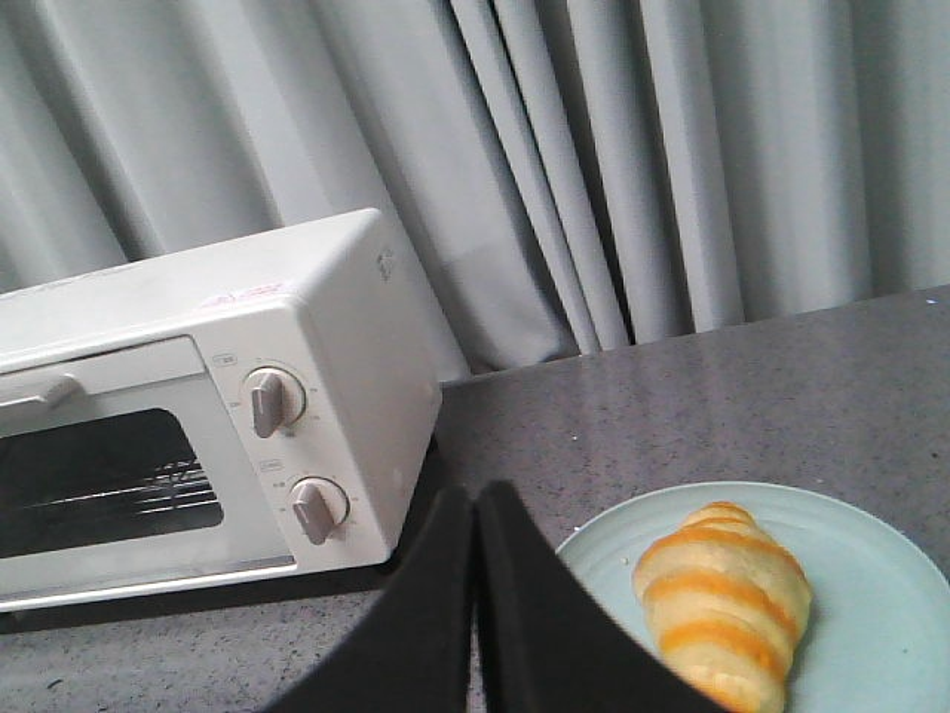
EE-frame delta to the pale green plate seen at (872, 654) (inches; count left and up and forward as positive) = -7.2, -7.2, 6.5
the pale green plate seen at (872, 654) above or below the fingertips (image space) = below
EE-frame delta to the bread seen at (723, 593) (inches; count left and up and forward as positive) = -4.5, -6.2, 7.0
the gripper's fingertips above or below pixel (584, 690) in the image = above
